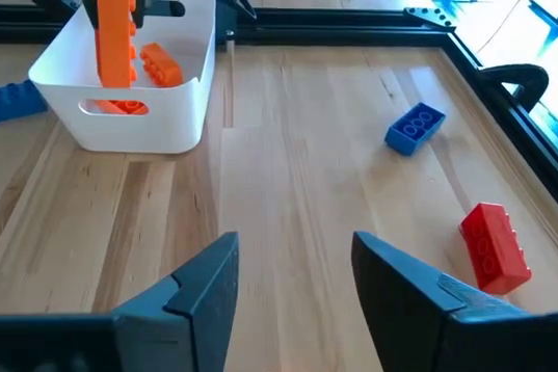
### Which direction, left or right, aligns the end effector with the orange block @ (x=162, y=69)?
Left

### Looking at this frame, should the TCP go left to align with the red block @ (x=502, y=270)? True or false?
False

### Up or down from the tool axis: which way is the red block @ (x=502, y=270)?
Down

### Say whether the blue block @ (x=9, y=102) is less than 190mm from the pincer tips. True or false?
False

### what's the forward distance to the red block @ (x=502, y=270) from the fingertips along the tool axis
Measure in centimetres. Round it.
11cm

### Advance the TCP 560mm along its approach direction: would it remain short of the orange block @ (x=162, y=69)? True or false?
False

